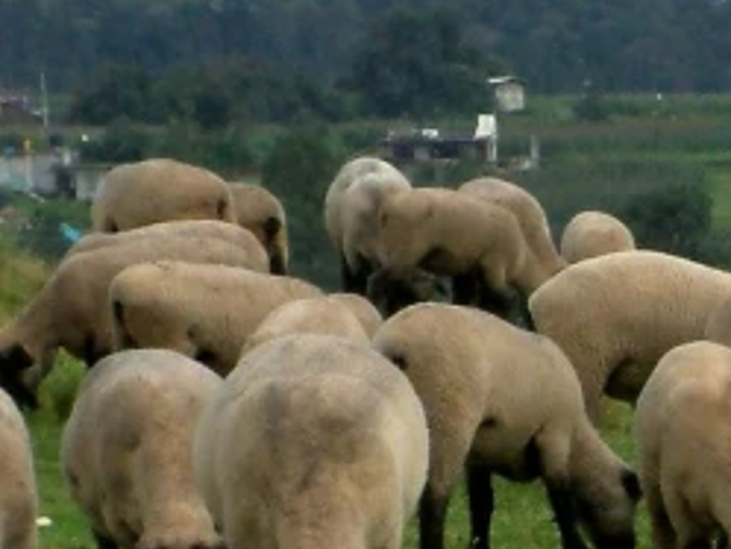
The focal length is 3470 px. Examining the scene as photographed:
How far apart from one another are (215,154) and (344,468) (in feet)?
182

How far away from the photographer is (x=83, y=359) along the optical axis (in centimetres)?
2462

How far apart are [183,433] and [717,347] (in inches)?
112

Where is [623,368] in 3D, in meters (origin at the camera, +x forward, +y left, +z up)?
(20.85, -1.55, -0.57)

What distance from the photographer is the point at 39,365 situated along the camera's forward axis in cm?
2444

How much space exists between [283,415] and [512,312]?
14.0m

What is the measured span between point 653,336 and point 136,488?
640cm

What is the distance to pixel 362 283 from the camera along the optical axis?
1203 inches

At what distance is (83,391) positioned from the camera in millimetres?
15859

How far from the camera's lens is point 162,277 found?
22.5 meters

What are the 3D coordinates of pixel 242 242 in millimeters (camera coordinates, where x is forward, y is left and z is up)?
(26167, 913, 242)

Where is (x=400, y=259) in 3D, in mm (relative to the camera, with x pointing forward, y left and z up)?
(27466, -278, 116)

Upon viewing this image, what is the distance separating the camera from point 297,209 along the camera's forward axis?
5800cm

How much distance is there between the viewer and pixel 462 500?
72.3 ft

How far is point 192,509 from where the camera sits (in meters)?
14.5

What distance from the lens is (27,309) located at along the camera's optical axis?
24394 mm
